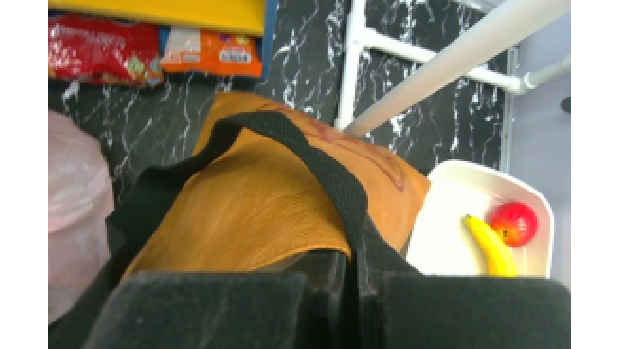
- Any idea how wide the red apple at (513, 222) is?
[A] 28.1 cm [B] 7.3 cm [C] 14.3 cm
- [B] 7.3 cm
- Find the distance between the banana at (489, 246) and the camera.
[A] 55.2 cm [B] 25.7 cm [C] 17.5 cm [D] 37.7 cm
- [A] 55.2 cm
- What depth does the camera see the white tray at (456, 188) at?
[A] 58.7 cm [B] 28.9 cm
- [A] 58.7 cm
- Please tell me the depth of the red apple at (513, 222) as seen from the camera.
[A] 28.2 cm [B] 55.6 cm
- [B] 55.6 cm
